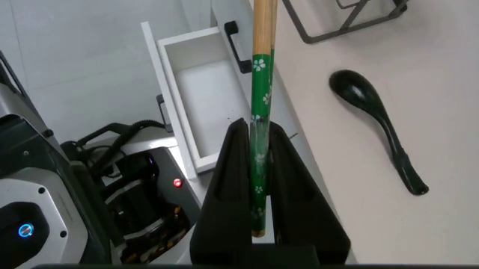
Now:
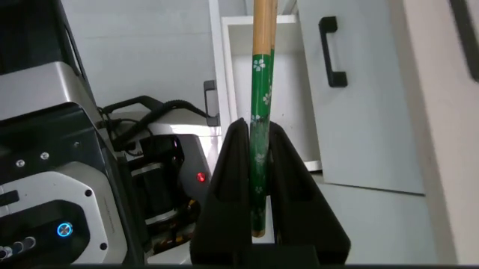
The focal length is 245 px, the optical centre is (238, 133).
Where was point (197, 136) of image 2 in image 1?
[167, 147]
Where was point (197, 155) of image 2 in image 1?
[170, 164]
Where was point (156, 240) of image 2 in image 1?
[149, 250]
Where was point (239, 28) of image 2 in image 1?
[176, 46]
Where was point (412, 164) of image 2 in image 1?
[288, 109]
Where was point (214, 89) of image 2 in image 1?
[164, 102]
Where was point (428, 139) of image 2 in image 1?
[280, 87]
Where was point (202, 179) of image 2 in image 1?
[178, 185]
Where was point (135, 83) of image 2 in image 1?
[105, 116]
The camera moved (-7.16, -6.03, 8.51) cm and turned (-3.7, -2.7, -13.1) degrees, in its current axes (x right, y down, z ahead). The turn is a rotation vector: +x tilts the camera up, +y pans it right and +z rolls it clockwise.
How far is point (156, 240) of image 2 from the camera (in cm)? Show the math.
Match in image 1: (149, 250)
Lens distortion: small
Corrected for the turn = (149, 250) rotated by (3.7, 2.7, 13.1) degrees = (143, 209)
Shift in y = 209 − 240 = -31 px
Pixels from centre = 209 − 133 = 76 px
Depth = (focal length × move down − pixels from centre × move ahead) / shift = (245 × (-6.03) − 76 × 8.51) / (-31) = (-1477.35 − 646.76) / (-31) = -2124.11 / (-31) = 68.5 cm
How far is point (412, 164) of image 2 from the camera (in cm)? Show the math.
Match in image 1: (288, 109)
Lens distortion: small
Corrected for the turn = (288, 109) rotated by (3.7, 2.7, 13.1) degrees = (307, 106)
Shift in x = 307 − 412 = -105 px
Pixels from centre = 307 − 238 = 69 px
Depth = (focal length × move right − pixels from centre × move ahead) / shift = (245 × (-7.16) − 69 × 8.51) / (-105) = (-1754.2 − 587.19) / (-105) = -2341.39 / (-105) = 22.3 cm
